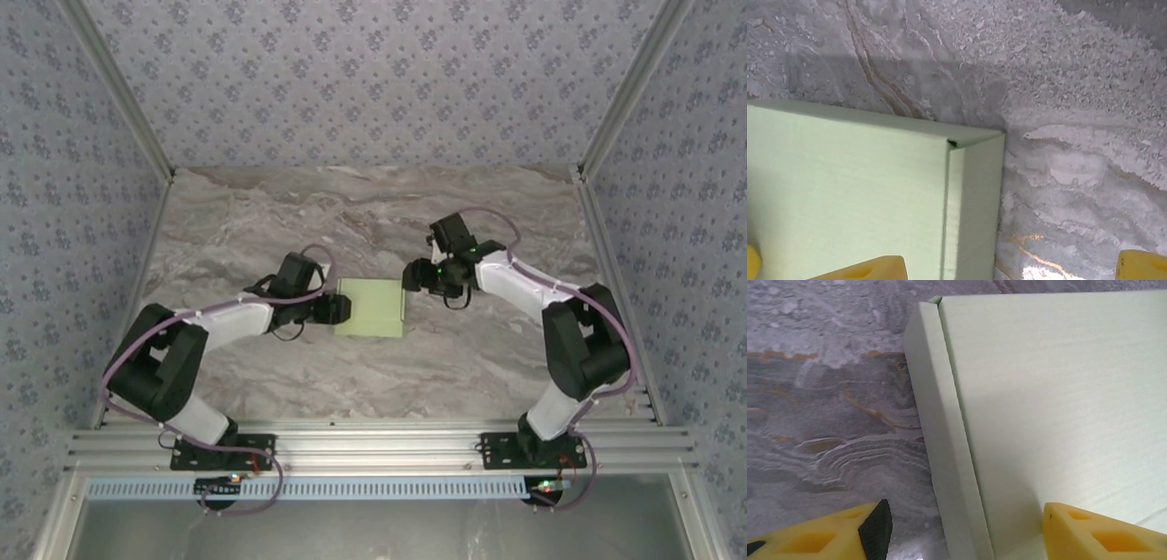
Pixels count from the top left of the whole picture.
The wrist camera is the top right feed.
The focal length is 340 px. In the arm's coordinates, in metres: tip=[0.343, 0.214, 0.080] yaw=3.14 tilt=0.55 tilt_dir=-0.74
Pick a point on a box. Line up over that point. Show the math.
Box: pixel (839, 192)
Spot straight below the gripper: (1071, 206)
Error right in the image ≈ -0.094 m
Error up in the image ≈ 0.009 m
Image right, in the arm's axes = (cos(yaw), sin(yaw)) = (cos(3.14), sin(3.14)) = (-1.000, 0.002)
Image up, in the arm's axes = (-sin(yaw), cos(yaw)) = (-0.002, -1.000)
Move = error right × image right + error up × image up = -0.094 × (-1.000, 0.002) + 0.009 × (-0.002, -1.000) = (0.094, -0.009) m
Target = tip + move = (0.343, 0.214) + (0.094, -0.009) = (0.437, 0.205) m
Length of the move = √(0.094² + (-0.009)²) = 0.094 m
Lined up before the move (within 0.02 m)? 0.094 ≥ 0.02, so no
